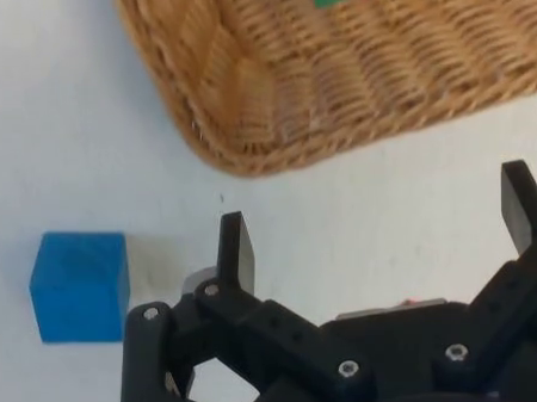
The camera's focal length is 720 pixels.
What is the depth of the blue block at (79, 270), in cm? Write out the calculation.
Physical size ≈ 6.6 cm
Edge pixels: (79, 233), (79, 341)
Size in the image = 341 - 233 = 108 px
Depth = focal length · physical size / size in the image = 720 · 6.6 / 108 = 44.0 cm
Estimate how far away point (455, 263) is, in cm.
48.1
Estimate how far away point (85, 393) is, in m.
0.554
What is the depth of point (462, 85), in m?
0.324
